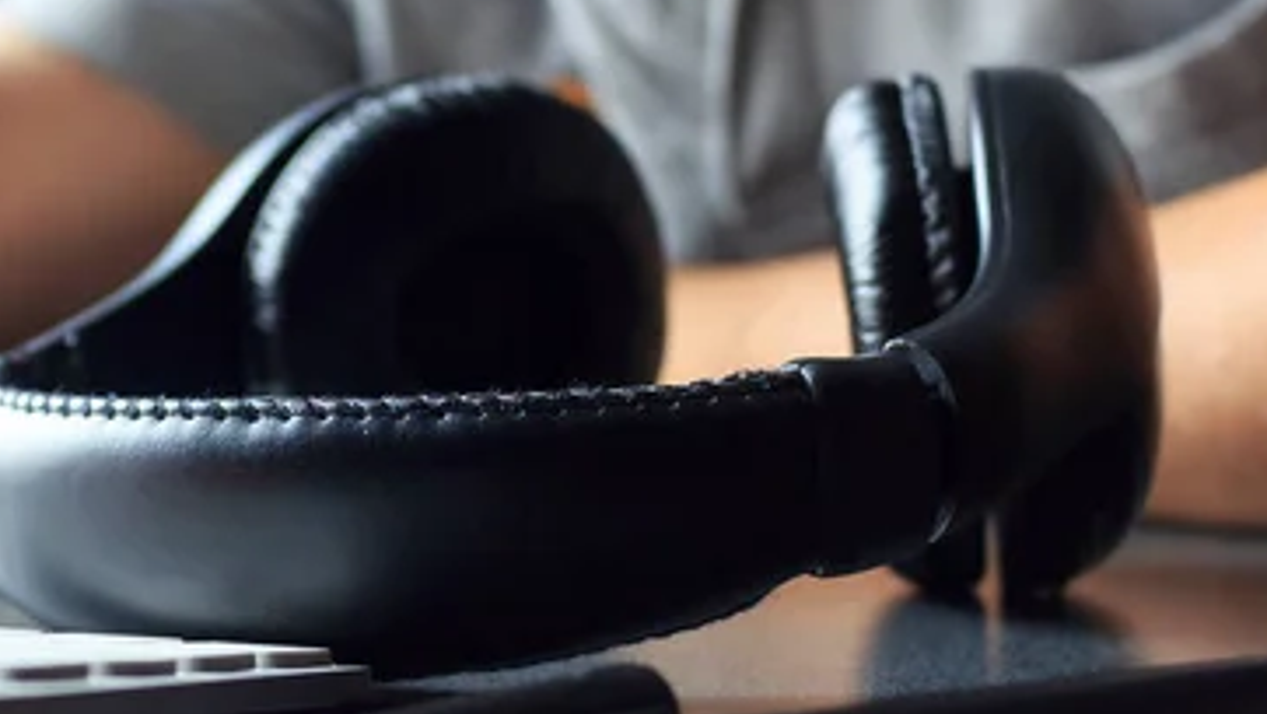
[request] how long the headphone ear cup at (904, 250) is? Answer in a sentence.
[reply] At its longest, the headphone ear cup at (904, 250) measures roughly 8.2 cm.
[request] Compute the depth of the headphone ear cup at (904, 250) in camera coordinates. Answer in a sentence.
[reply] Seen from the camera, the headphone ear cup at (904, 250) lies at a depth of 61.2 cm.
